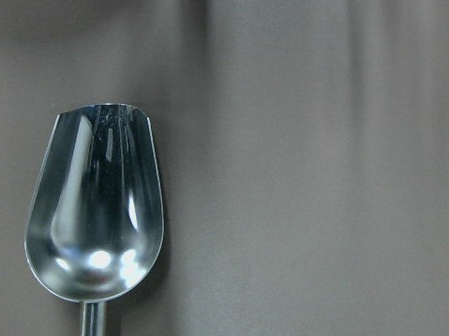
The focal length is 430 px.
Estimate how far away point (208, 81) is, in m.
0.356
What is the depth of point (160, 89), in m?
0.353
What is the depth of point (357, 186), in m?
0.361
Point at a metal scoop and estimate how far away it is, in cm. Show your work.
Location: (95, 205)
Opposite edges: (29, 218), (161, 245)
Size in pixels = √((161 − 29)² + (245 − 218)²) = 135 px
True size ≈ 9.5 cm
Distance from the camera = focal length × true size / size in pixels = 430 × 9.5 / 135 = 30.3 cm
